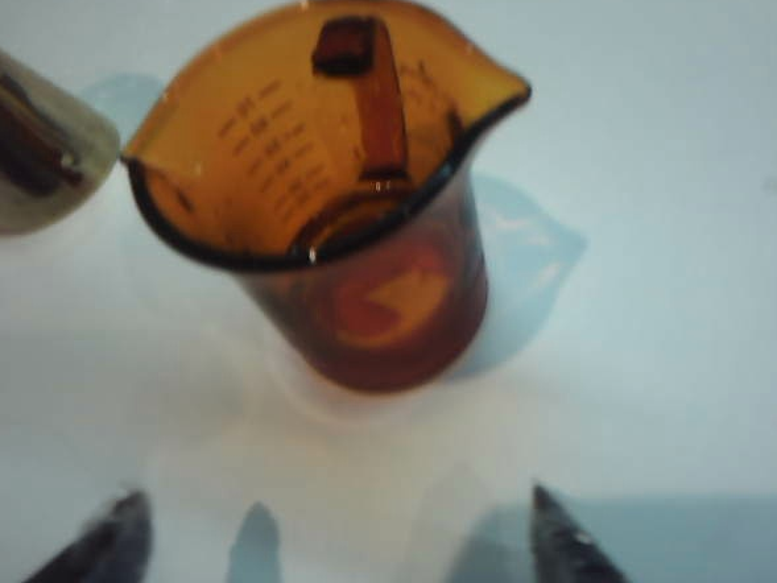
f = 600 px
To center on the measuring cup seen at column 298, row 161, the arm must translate left.
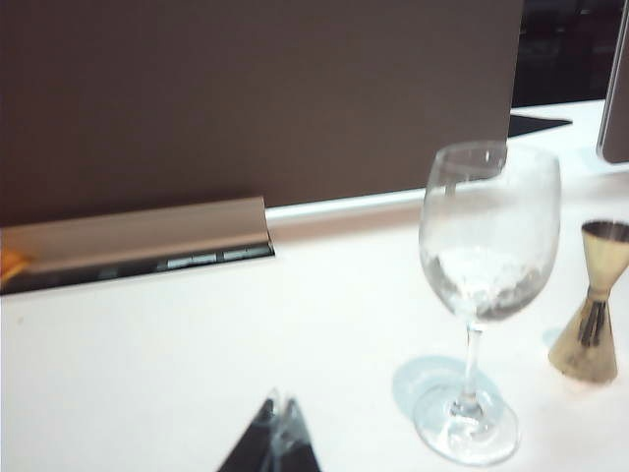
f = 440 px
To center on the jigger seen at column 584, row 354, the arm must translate right.
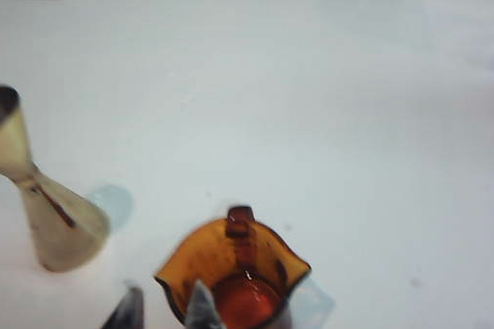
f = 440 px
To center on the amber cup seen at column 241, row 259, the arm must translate right.
